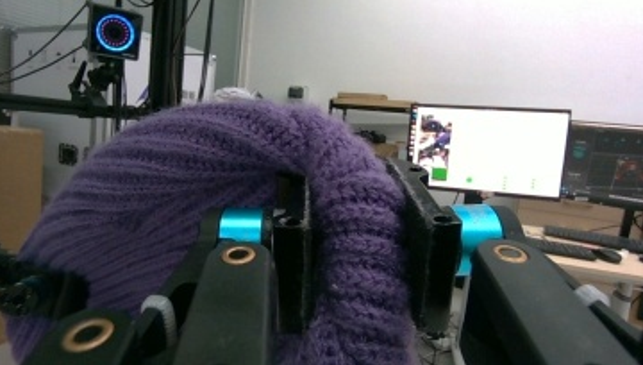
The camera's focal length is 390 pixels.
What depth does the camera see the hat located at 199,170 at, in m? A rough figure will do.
0.10 m
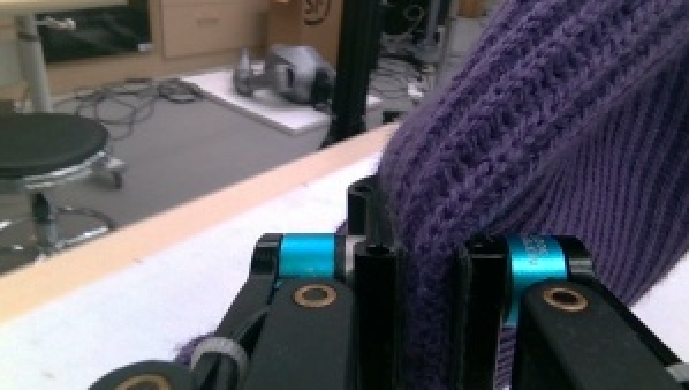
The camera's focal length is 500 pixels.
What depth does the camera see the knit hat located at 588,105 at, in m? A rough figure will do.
0.07 m
